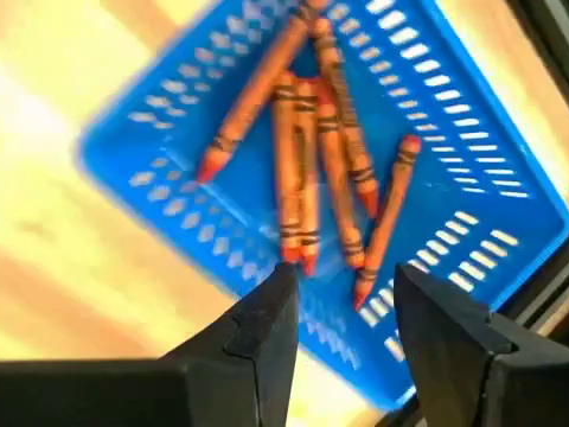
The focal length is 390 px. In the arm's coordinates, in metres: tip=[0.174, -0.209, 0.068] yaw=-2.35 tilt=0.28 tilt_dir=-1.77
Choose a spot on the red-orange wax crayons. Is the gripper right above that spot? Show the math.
Red-orange wax crayons: at (292, 166)
Where the gripper would land: (302, 221)
Error right in the image ≈ -0.004 m
Error up in the image ≈ 0.025 m
Image right, in the arm's axes = (cos(yaw), sin(yaw)) = (cos(-2.35), sin(-2.35)) = (-0.703, -0.711)
Image up, in the arm's axes = (-sin(yaw), cos(yaw)) = (0.711, -0.703)
Move = error right * image right + error up * image up = -0.004 * (-0.703, -0.711) + 0.025 * (0.711, -0.703) = (0.021, -0.015) m
Goal = tip + move = (0.174, -0.209) + (0.021, -0.015) = (0.195, -0.224) m
Length of the move = sqrt(0.021^2 + (-0.015)^2) = 0.026 m
Lined up (within 0.02 m)? 0.026 >= 0.02, so no
